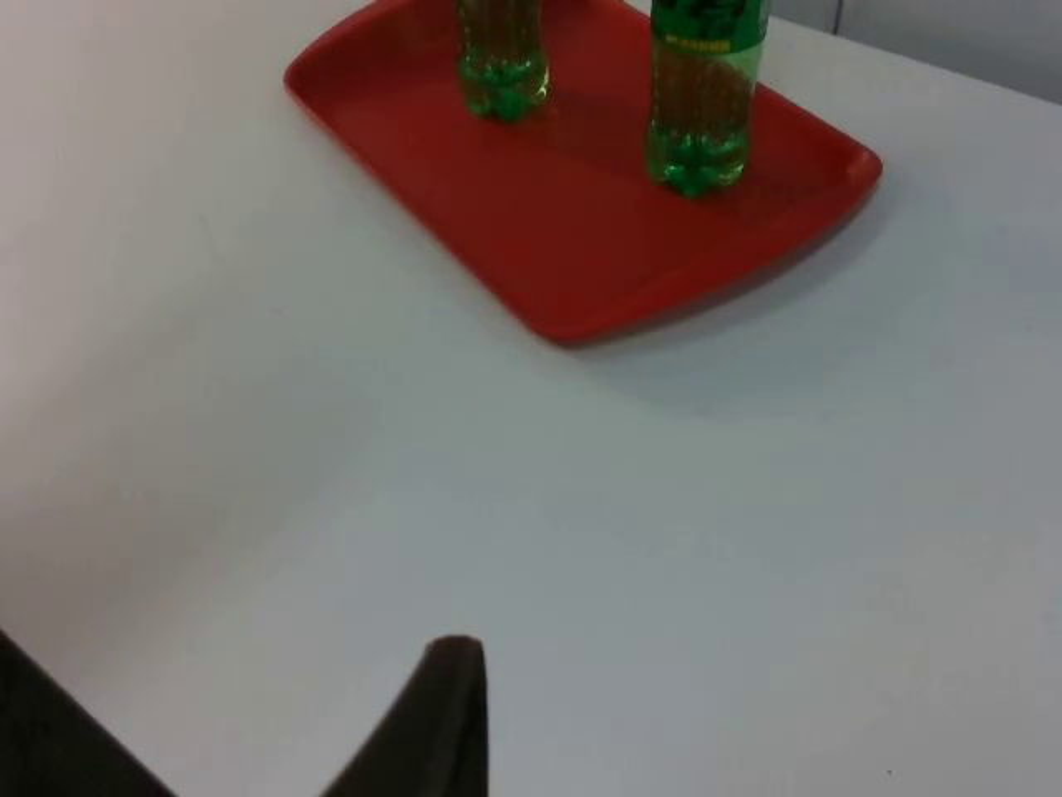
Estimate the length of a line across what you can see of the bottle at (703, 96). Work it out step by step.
True size ≈ 5.6 cm
Edges: (653, 95), (751, 98)
Size in the image = √((751 − 653)² + (98 − 95)²) = 98 px
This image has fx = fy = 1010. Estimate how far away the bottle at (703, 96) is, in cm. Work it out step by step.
Depth = focal length × true size / size in the image = 1010 × 5.6 / 98 = 57.7 cm
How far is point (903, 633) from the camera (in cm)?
43.0
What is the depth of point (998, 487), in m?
0.479
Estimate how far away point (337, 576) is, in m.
0.461
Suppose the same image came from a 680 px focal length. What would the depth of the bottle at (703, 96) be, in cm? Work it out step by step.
Depth = focal length × true size / size in the image = 680 × 5.6 / 98 = 38.9 cm
